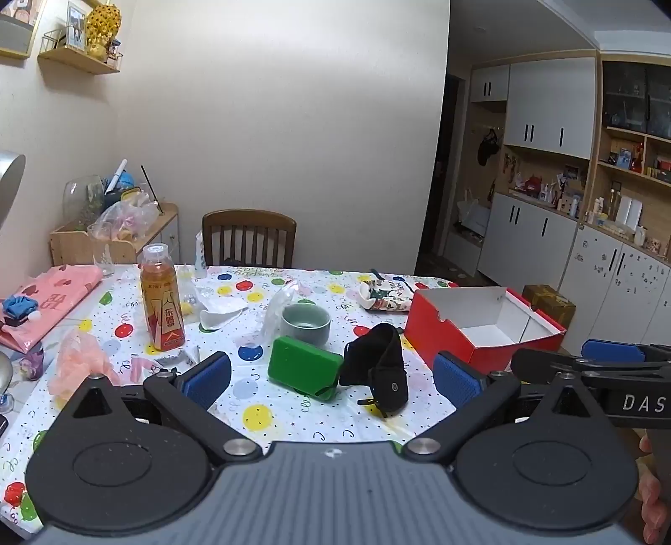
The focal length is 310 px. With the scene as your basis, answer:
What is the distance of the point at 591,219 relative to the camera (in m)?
1.641

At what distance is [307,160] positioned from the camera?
1.405m

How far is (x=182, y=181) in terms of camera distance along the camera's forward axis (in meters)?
1.300

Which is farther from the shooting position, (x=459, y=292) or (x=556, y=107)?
(x=556, y=107)

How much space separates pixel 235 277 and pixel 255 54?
3.525 ft

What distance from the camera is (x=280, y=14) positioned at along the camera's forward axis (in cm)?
106.4

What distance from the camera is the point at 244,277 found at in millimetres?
817

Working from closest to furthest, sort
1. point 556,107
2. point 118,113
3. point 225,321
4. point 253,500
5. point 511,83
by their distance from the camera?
point 253,500 → point 225,321 → point 118,113 → point 556,107 → point 511,83

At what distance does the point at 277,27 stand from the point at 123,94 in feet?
2.589

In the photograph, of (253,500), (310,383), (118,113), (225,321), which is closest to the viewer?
(253,500)

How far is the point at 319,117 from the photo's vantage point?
1.327 metres

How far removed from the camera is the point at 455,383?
0.376 feet

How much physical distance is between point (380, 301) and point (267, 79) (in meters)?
1.152

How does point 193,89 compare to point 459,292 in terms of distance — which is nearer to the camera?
point 459,292

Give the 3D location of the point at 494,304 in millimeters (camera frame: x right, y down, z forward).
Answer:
(393, 59, 697)

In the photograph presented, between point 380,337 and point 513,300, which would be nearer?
point 380,337

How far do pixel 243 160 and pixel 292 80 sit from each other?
17.45 inches

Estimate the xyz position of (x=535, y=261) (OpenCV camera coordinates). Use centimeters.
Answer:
(160.5, -14.4, 213.0)

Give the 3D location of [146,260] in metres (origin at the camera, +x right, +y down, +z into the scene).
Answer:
(-0.304, -0.032, 0.448)

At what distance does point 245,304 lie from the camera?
2.222ft

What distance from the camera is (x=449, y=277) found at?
9.678 feet

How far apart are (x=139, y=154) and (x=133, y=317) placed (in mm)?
1023

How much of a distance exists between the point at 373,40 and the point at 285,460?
1.685 metres
